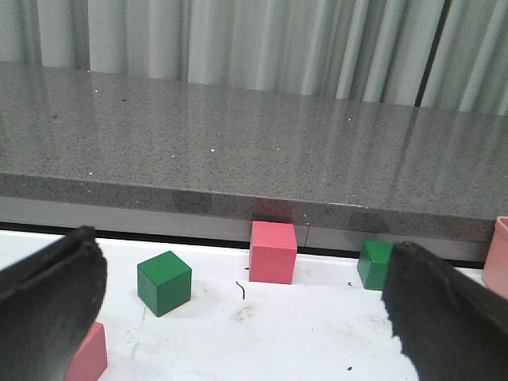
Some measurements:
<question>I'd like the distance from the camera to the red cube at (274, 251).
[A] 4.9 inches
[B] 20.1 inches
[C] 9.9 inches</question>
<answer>[B] 20.1 inches</answer>
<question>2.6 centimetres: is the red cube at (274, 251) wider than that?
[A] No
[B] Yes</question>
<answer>[B] Yes</answer>
